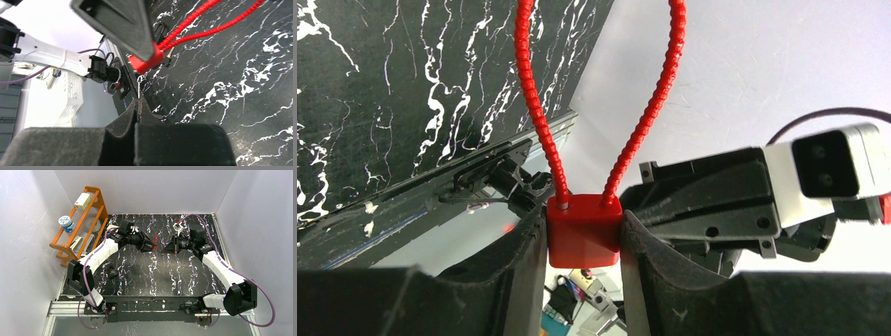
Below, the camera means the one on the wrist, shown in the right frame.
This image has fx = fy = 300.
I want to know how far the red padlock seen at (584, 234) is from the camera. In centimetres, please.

13.1 centimetres

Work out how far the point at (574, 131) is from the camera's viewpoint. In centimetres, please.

79.9 centimetres

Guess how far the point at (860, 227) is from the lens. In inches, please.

22.1 inches

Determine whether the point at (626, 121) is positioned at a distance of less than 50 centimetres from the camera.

No

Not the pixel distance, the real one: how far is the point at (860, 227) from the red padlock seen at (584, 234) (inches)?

26.5 inches

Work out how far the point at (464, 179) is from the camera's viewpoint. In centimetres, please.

48.7 centimetres

